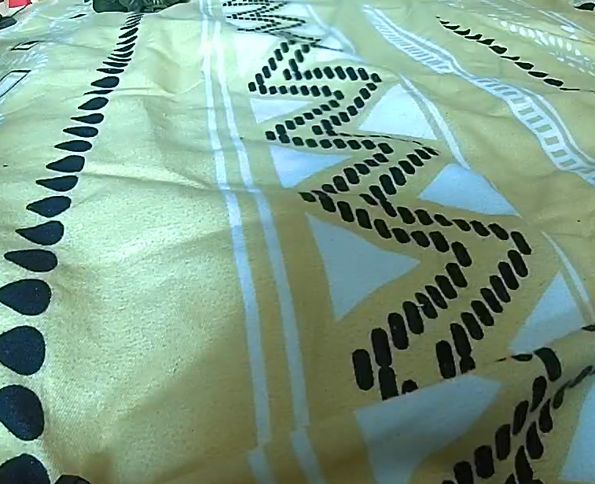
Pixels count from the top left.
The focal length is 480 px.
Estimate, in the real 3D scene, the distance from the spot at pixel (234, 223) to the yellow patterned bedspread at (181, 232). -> approx. 1.7 centimetres
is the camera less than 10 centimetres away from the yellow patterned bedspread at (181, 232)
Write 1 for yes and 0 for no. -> 0
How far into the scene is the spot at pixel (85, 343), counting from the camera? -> approx. 11.7 centimetres
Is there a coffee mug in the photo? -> No, there is no coffee mug in view.
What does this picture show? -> It shows a yellow cloth spread out, printed with black zigzags and teardrop shapes along with white stripes and triangles.
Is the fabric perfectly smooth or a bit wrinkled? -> A bit wrinkled
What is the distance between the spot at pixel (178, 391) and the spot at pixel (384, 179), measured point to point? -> approx. 11.4 centimetres
